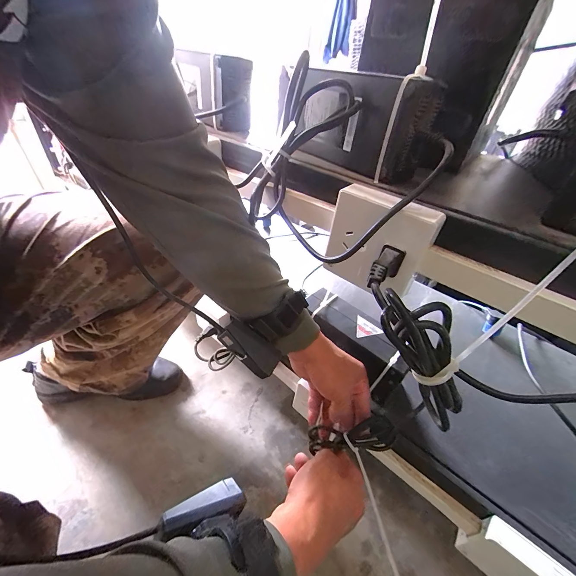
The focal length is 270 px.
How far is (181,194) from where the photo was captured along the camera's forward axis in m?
0.23

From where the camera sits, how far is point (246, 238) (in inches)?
10.44

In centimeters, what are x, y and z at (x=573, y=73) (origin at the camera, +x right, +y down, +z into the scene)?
(39.0, -29.3, 36.3)

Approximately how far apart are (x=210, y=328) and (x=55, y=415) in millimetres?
327

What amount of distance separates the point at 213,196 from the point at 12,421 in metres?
0.54

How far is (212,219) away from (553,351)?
0.69 metres

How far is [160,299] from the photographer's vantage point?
31.3cm

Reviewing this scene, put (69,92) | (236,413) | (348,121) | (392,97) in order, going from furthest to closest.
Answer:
(236,413), (348,121), (392,97), (69,92)

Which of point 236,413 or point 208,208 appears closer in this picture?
point 208,208

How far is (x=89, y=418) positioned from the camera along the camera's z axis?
0.51 meters

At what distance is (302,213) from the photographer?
0.924 ft

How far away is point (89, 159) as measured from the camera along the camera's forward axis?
0.695ft

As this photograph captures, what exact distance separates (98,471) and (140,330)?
0.930 ft

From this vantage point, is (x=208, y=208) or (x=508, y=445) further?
(x=508, y=445)

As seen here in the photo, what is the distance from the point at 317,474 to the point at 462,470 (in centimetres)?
21.0

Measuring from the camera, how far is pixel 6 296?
28.4 cm

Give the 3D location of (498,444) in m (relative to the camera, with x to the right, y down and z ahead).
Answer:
(0.291, 0.216, 0.367)

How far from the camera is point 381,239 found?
232 millimetres

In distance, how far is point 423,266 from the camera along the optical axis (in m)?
0.22

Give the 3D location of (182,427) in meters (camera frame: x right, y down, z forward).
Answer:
(-0.203, 0.268, 0.513)

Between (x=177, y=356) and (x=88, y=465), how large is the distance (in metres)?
0.24

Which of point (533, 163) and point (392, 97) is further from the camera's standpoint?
point (533, 163)

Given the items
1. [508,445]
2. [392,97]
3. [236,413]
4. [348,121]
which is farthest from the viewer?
[236,413]
